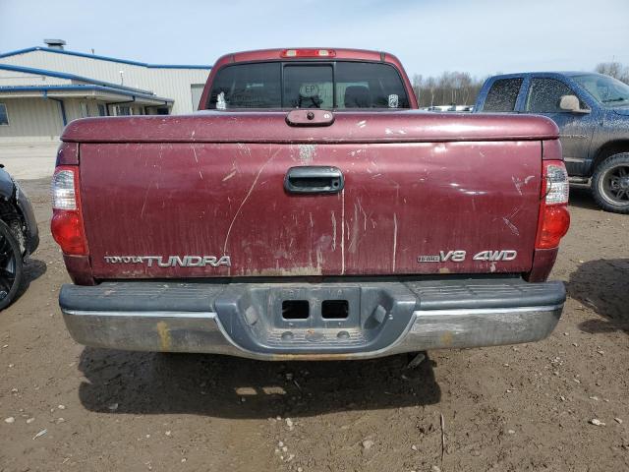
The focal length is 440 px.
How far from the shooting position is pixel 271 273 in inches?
80.2

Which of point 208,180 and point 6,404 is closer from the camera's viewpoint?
point 208,180

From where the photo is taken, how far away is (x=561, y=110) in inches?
282

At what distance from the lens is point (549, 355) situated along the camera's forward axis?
10.3 ft

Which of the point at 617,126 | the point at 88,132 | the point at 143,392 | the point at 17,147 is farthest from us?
the point at 17,147

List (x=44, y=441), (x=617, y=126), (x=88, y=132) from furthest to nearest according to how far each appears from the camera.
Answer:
(x=617, y=126) → (x=44, y=441) → (x=88, y=132)

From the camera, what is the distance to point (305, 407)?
2.62m

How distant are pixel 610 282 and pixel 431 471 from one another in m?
3.27

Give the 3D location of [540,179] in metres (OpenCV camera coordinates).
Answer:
(0.99, -0.25, 1.94)

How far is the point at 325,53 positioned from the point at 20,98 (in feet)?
100.0

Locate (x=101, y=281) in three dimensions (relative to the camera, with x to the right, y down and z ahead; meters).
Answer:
(-1.00, 0.21, 2.08)

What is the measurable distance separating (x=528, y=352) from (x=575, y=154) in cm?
535

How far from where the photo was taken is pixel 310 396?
2.72 meters

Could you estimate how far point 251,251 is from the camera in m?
2.00

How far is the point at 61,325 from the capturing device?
369cm

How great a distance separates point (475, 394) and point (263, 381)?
1.33 metres

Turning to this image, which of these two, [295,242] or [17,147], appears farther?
[17,147]

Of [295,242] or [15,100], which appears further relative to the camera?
[15,100]

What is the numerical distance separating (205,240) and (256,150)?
46cm

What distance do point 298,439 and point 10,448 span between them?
1.48m

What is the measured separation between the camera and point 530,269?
205cm

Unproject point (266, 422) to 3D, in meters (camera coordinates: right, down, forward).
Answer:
(-0.27, 1.05, 2.49)

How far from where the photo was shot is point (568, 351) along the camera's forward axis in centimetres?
318
